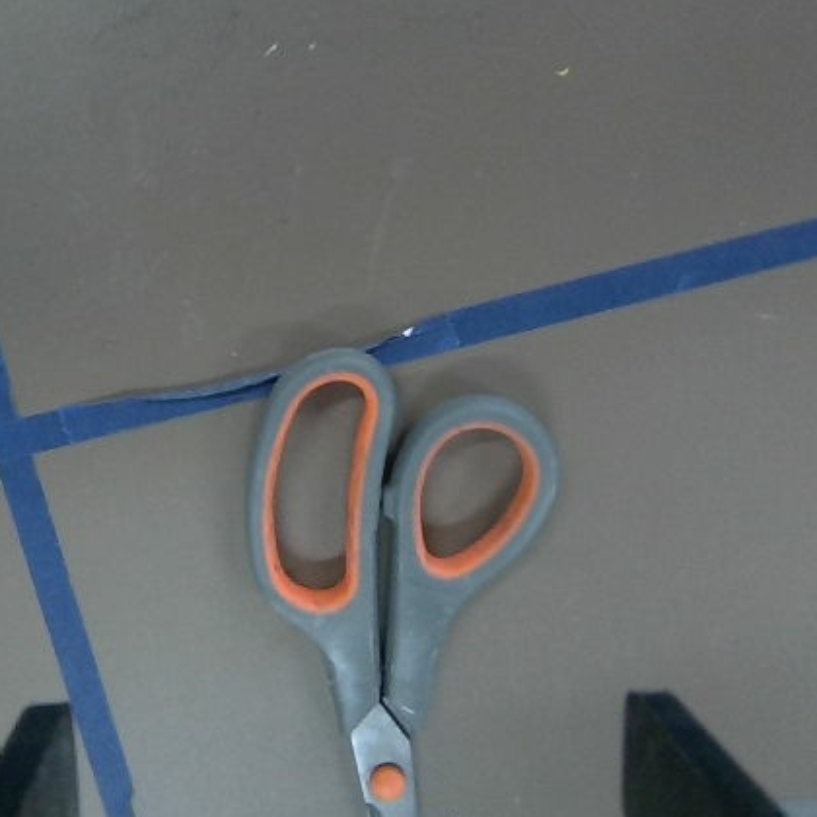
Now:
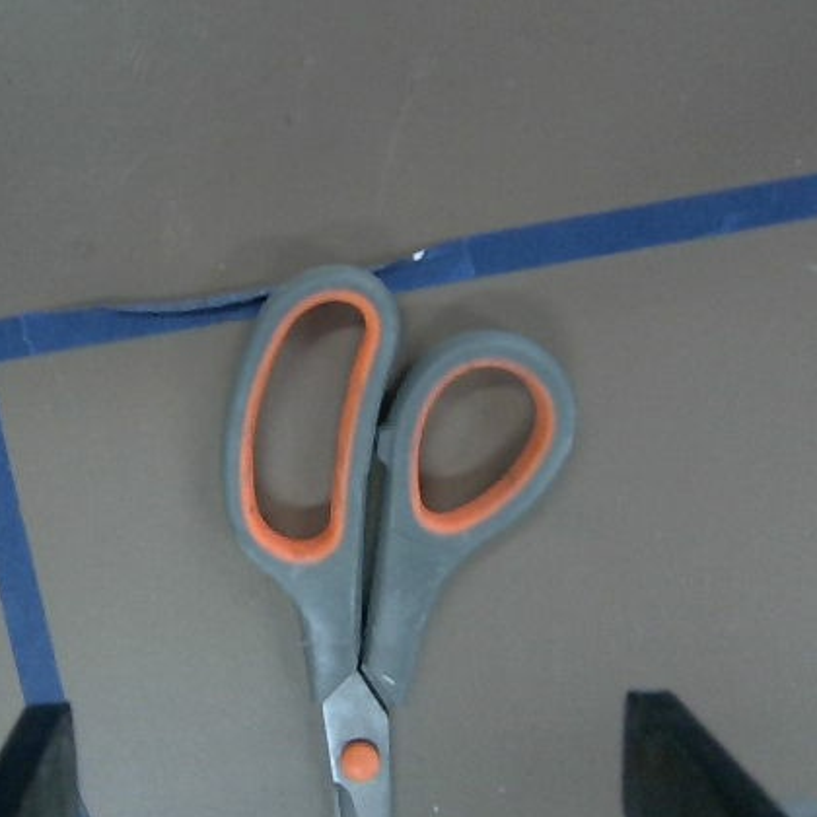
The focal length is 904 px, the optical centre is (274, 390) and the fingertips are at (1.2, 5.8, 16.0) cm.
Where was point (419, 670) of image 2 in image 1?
[435, 699]
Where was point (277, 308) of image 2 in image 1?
[285, 391]
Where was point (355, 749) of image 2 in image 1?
[382, 772]
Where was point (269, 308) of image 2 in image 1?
[279, 391]
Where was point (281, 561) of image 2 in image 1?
[305, 612]
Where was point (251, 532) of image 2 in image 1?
[277, 588]
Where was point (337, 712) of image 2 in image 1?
[364, 741]
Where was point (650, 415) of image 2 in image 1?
[626, 458]
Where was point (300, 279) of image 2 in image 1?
[304, 363]
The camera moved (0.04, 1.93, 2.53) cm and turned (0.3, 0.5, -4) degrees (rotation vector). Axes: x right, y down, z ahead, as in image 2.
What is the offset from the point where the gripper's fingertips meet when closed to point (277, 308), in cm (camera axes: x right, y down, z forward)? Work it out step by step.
Match in image 1: (285, 391)
Lens distortion: small
Corrected for the turn = (285, 391) rotated by (-0.3, -0.5, 4) degrees = (277, 396)
Disparity in y = 396 - 308 = 88 px
Pixels from centre = 396 - 390 = 6 px
Depth = (focal length * move down - pixels from centre * move ahead) / disparity = (904 * 1.93 - 6 * 2.53) / 88 = (1744.72 - 15.18) / 88 = 1729.54 / 88 = 19.7 cm
Right of the camera = (x - centre x) * depth / focal length = (277 - 274) * 19.7 / 904 = 0.1 cm
Down from the camera = (y - centre y) * depth / focal length = (308 - 390) * 19.7 / 904 = -1.8 cm
From the fingertips = (right, down, depth) - fingertips = (0.1, -1.8, 19.7) - (1.2, 5.8, 16.0) = (-1.1, -7.6, 3.7) cm
Would closing now pinch that exact spot? no
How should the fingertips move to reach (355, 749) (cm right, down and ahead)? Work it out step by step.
Match in image 1: (382, 772)
Lens distortion: small
Corrected for the turn = (382, 772) rotated by (-0.3, -0.5, 4) degrees = (347, 784)
Disparity in y = 784 - 749 = 35 px
Pixels from centre = 784 - 390 = 394 px
Depth = (focal length * move down - pixels from centre * move ahead) / disparity = (904 * 1.93 - 394 * 2.53) / 35 = (1744.72 - 996.82) / 35 = 747.9 / 35 = 21.4 cm
Right of the camera = (x - centre x) * depth / focal length = (355 - 274) * 21.4 / 904 = 1.9 cm
Down from the camera = (y - centre y) * depth / focal length = (749 - 390) * 21.4 / 904 = 8.5 cm
From the fingertips = (right, down, depth) - fingertips = (1.9, 8.5, 21.4) - (1.2, 5.8, 16.0) = (0.7, 2.7, 5.4) cm
Would closing now pinch that exact spot? no
